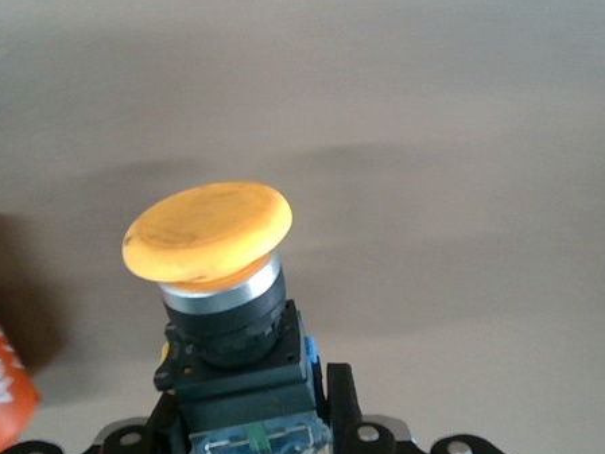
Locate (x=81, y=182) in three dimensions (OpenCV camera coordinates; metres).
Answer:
(-0.078, -0.016, 0.183)

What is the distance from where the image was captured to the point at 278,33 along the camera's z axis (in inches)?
6.60

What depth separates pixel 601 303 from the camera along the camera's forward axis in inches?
9.00

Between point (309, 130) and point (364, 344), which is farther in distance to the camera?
point (364, 344)

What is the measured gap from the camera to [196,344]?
0.12 meters

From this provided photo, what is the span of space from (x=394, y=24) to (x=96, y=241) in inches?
5.18

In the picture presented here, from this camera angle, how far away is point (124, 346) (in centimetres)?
21.4

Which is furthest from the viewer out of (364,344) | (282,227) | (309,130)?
(364,344)

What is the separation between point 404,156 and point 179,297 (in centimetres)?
10.8

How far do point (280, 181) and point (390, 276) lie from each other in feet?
0.20

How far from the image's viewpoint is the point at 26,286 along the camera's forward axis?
19.9 cm

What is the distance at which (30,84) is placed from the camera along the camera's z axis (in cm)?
16.7

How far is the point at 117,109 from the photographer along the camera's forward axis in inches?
6.81

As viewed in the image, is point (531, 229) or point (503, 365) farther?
point (503, 365)

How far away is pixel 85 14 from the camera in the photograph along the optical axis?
0.16m

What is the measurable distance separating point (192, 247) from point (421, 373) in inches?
6.25

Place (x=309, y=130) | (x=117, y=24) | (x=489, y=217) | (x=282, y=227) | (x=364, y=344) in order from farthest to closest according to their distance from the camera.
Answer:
(x=364, y=344)
(x=489, y=217)
(x=309, y=130)
(x=117, y=24)
(x=282, y=227)

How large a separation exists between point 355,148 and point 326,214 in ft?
0.09

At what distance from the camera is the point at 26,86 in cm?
16.7

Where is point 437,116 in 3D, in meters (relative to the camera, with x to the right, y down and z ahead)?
(0.048, -0.040, 0.185)

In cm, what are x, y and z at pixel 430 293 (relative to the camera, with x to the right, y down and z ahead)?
(5.3, 2.7, 21.7)

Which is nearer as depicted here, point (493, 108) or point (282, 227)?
point (282, 227)

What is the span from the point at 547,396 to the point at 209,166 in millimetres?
190
